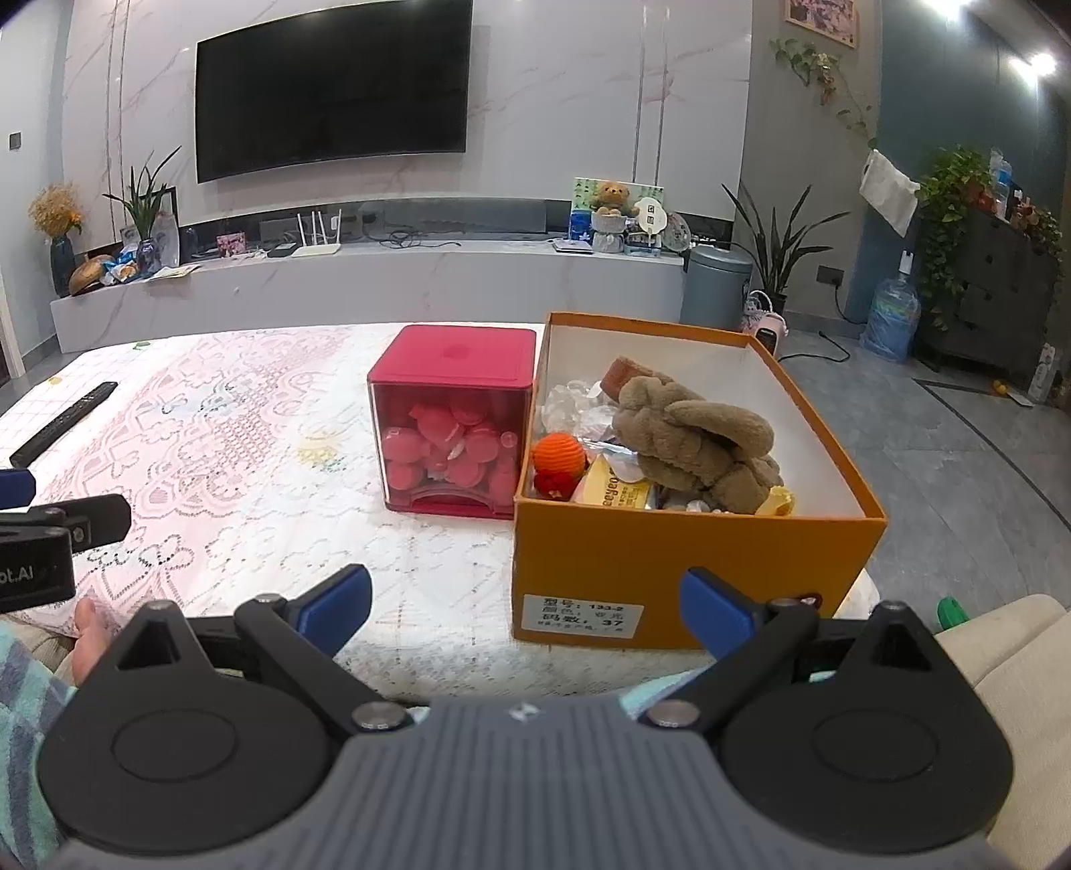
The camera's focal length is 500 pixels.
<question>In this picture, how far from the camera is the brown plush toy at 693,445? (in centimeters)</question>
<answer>29.1 cm</answer>
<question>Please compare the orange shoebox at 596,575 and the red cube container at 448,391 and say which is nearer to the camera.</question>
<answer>the orange shoebox</answer>
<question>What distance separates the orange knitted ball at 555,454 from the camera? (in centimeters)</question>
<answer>37.7 cm</answer>
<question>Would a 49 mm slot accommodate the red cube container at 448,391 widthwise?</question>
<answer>no</answer>
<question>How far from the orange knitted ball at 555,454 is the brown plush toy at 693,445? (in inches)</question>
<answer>4.6 in</answer>
